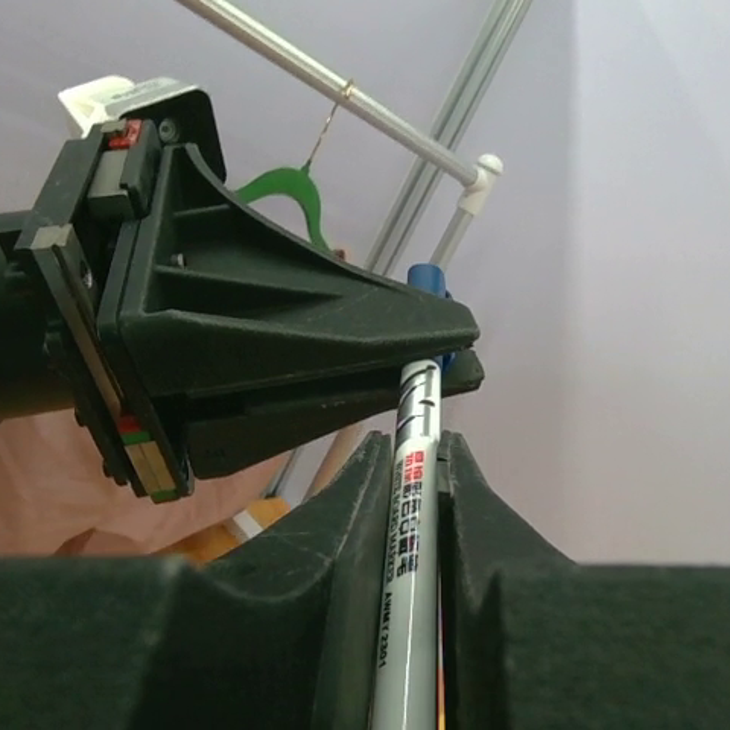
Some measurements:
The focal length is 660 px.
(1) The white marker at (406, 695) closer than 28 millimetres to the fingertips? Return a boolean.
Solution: false
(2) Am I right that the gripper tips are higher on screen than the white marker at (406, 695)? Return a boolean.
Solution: true
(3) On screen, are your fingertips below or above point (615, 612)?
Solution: above
